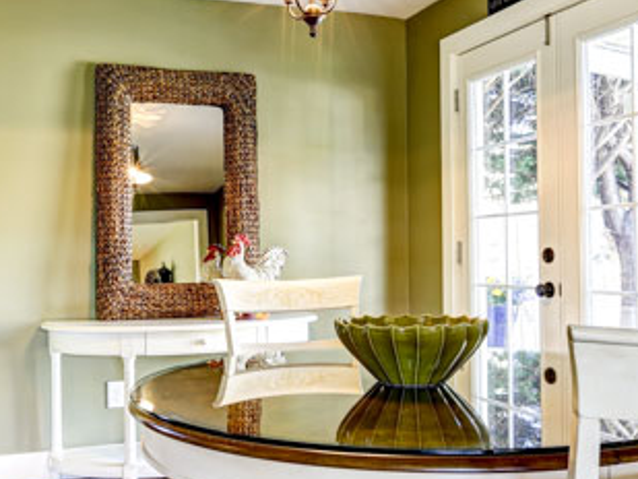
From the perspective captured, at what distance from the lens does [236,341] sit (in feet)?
6.35

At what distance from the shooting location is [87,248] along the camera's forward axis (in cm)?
356

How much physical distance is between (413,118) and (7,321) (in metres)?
2.33

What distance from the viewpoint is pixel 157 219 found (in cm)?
364

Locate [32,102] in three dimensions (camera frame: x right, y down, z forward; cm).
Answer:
(-134, -64, 348)

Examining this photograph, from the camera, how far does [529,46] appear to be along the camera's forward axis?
10.8 feet

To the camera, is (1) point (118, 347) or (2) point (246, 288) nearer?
(2) point (246, 288)

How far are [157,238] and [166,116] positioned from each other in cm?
60

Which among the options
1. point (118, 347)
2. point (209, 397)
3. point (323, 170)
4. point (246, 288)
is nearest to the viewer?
point (209, 397)

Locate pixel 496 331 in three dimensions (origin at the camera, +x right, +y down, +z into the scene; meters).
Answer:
(0.82, 0.43, 3.57)

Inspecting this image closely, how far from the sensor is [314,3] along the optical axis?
2.13 m

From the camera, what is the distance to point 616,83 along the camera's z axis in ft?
9.40

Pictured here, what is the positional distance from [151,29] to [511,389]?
93.2 inches

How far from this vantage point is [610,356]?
828 mm

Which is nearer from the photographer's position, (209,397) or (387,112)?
(209,397)

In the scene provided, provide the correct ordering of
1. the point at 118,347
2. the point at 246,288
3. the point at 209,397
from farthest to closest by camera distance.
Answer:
1. the point at 118,347
2. the point at 246,288
3. the point at 209,397

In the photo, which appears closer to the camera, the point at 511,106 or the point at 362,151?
the point at 511,106

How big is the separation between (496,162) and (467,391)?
76.3 inches

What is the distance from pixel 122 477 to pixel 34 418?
1.81 feet

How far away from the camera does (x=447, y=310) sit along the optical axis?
3847 millimetres

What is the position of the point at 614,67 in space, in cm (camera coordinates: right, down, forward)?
(109, -64, 288)

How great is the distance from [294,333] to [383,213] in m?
1.05

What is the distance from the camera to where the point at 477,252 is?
3.68 metres
